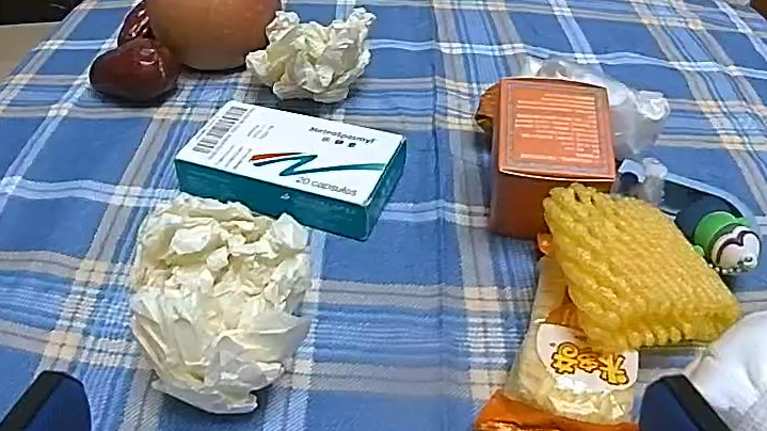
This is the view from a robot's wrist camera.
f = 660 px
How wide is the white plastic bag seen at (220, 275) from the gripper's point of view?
The white plastic bag seen at (220, 275): about 53 millimeters.
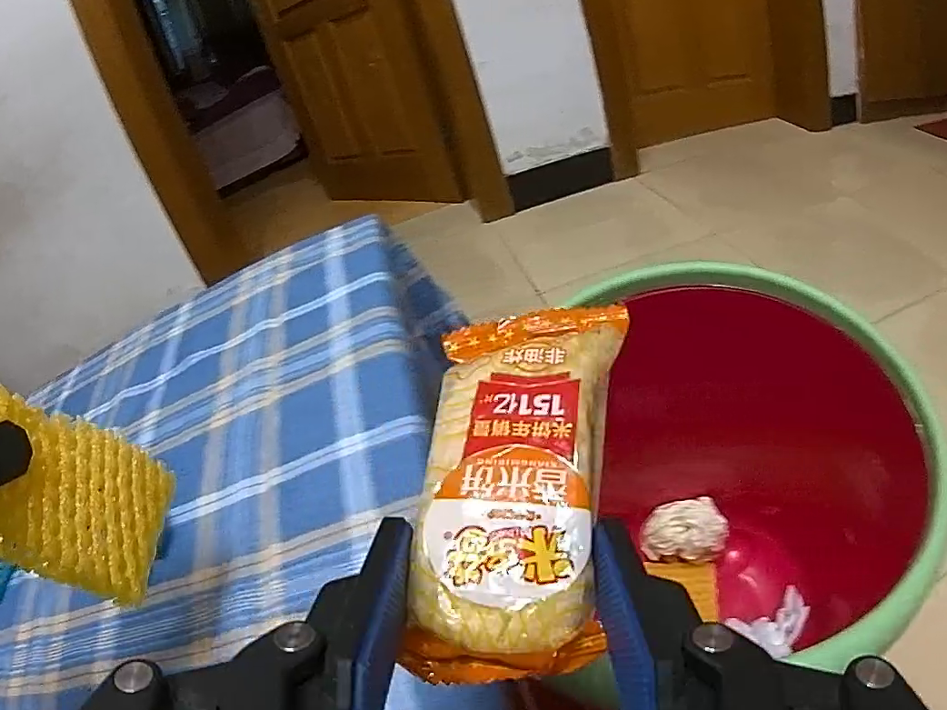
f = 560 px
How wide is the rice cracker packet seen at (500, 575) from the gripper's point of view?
The rice cracker packet seen at (500, 575): about 37 millimeters.
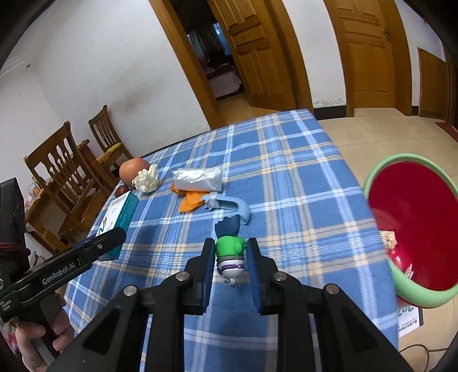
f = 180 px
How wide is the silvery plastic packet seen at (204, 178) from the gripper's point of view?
The silvery plastic packet seen at (204, 178): about 31 millimeters.
